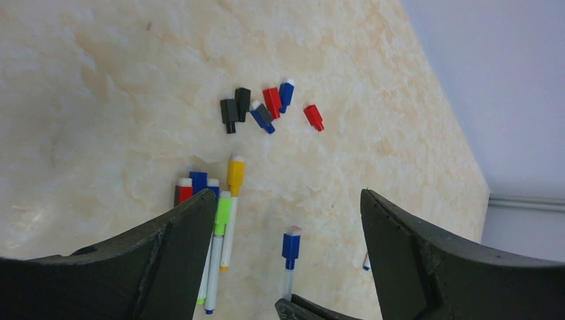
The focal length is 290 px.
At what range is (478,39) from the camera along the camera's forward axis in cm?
51.7

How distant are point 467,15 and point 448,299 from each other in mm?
579

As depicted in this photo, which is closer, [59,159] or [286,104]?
[59,159]

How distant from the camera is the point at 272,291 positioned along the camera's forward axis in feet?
1.053

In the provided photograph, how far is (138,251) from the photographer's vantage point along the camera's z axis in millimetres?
74

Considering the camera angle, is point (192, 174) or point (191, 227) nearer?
point (191, 227)

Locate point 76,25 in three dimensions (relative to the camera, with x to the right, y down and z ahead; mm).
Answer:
(-154, -98, 208)

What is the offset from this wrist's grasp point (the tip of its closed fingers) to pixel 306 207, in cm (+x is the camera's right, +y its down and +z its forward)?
(2.3, 3.9, 20.8)

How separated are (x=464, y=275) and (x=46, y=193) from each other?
0.245 m

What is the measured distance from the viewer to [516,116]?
613mm

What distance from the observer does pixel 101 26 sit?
218mm

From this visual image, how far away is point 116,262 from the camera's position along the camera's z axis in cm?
6.4

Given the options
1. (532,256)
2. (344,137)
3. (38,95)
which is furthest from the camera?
(532,256)

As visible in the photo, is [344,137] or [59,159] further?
[344,137]

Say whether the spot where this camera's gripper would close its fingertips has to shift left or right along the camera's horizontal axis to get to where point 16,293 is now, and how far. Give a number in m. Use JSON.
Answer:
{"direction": "left", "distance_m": 0.041}

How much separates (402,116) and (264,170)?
316mm

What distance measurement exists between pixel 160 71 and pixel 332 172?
241mm

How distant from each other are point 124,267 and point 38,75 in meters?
0.202

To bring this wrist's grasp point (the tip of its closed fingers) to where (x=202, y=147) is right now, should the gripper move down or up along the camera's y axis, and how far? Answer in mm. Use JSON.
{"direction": "up", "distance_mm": 31}

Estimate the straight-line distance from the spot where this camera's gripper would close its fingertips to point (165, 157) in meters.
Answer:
0.146

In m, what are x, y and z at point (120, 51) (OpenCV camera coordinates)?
(-0.133, -0.087, 0.226)

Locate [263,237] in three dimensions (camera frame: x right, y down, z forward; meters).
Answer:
(-0.026, 0.084, 0.314)

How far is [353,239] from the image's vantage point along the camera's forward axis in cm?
41.6

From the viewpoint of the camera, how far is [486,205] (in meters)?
0.818

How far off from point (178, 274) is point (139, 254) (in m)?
0.030

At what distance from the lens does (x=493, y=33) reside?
0.497 meters

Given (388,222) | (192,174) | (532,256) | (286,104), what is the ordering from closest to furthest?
(388,222), (192,174), (286,104), (532,256)
